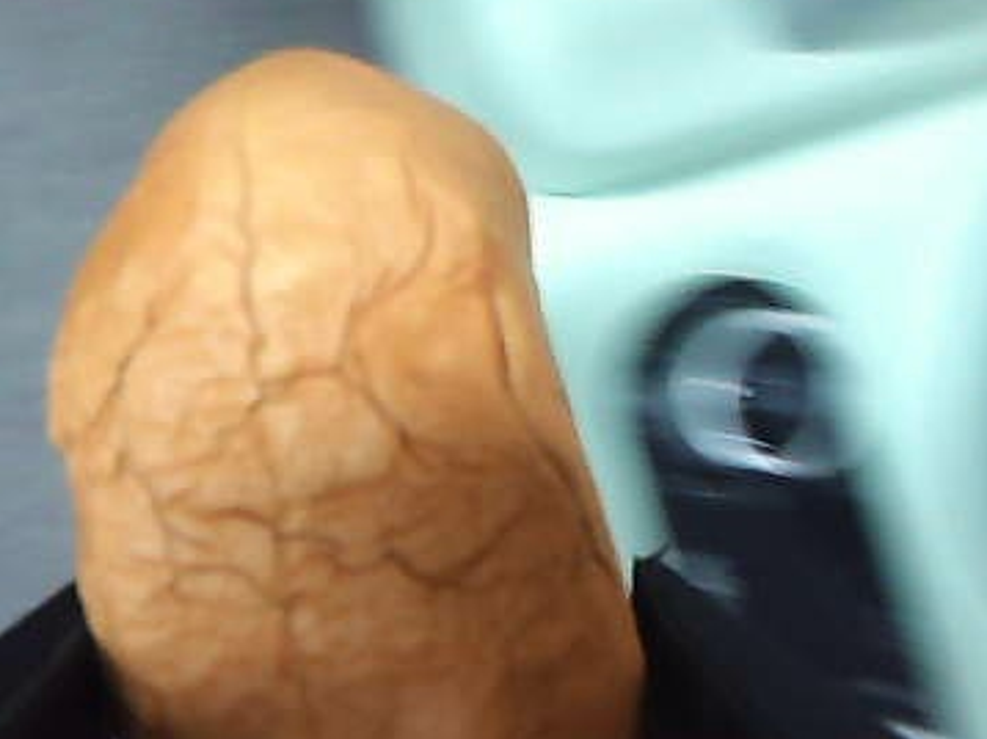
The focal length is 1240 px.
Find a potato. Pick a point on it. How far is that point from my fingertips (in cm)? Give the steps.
Where the fingertips would meet: at (382, 605), depth ≈ 12.3 cm
Potato: at (354, 588), depth ≈ 9.1 cm
Forward = object depth - fingertip depth = 9.1 - 12.3 = -3.2 cm
Right of the fingertips ≈ -0.2 cm
Down from the fingertips ≈ -0.9 cm
Straight-line distance = √(forward² + right² + down²) = √((-3.2)² + (-0.2)² + (-0.9)²) = 3.3 cm
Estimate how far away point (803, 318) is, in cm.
24.3
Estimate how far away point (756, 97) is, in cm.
23.4
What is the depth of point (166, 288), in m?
0.10
